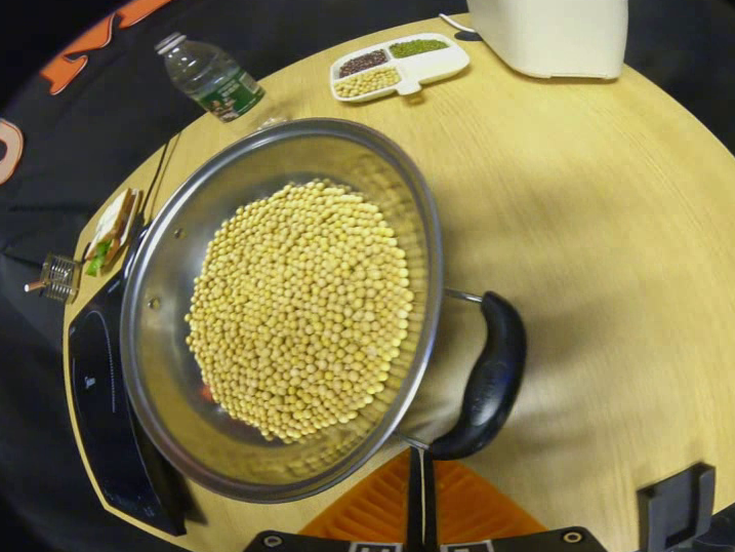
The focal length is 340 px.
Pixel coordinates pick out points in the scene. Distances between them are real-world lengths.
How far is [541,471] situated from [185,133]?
704 mm

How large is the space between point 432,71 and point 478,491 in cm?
36.8

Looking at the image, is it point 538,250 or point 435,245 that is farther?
point 538,250

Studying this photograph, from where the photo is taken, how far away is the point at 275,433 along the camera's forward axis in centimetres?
18.8

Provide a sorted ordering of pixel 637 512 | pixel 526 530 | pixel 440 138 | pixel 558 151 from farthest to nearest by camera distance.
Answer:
pixel 440 138
pixel 558 151
pixel 637 512
pixel 526 530

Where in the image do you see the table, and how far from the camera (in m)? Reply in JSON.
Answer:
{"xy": [631, 274], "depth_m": 0.146}

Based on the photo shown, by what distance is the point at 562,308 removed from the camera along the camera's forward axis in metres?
0.158

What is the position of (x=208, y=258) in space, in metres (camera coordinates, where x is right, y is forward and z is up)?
(-0.136, 0.258, 0.021)

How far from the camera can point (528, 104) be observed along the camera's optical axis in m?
0.222

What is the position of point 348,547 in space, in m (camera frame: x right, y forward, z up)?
(-0.009, 0.056, -0.077)

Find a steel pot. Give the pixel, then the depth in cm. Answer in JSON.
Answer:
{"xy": [155, 325], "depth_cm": 23.8}

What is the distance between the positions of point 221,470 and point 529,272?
0.233 m

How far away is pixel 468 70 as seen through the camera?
26.7 cm

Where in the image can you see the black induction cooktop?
[104, 407]

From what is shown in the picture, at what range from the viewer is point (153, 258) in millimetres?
242

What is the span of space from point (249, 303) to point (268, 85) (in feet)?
1.405

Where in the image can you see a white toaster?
(544, 17)

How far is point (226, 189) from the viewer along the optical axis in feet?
0.813

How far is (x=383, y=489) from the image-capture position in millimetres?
97

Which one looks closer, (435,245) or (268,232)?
(435,245)

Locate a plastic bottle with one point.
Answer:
(211,79)

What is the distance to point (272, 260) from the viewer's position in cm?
23.7

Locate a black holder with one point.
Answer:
(676, 510)
